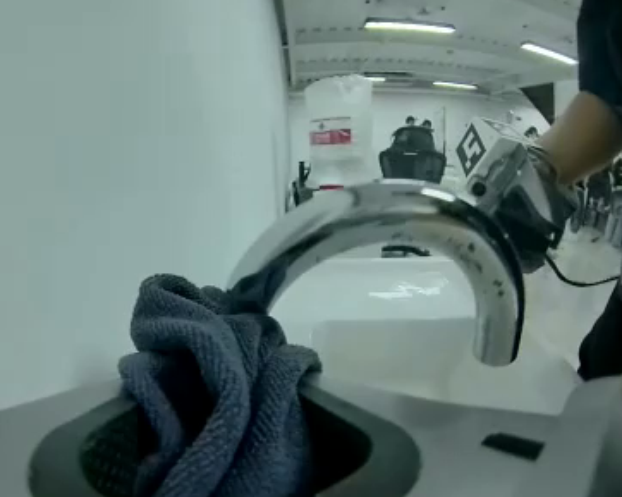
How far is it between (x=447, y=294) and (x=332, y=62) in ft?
18.305

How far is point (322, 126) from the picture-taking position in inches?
38.05

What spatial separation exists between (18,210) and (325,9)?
13.126 ft

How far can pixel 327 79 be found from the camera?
932 millimetres

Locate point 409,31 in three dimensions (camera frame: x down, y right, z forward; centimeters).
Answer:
(-307.7, 167.9, 327.1)

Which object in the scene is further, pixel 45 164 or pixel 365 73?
pixel 365 73

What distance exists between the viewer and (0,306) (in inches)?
1.97

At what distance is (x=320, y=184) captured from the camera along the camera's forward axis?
1.074 metres

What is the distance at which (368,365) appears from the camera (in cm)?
42.8

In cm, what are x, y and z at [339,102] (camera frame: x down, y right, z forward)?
(-54.3, 13.2, 93.5)

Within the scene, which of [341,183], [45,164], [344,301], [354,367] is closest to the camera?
[45,164]

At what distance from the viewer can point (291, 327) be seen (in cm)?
45.5

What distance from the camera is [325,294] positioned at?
0.555 meters

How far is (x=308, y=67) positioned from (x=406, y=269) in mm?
5596

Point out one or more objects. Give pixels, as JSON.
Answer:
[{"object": "cloth", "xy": [217, 408]}, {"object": "spout", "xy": [401, 226]}]

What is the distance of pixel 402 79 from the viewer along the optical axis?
5222mm

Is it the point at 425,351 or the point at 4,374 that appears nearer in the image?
the point at 4,374

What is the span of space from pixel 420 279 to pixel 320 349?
0.306 metres
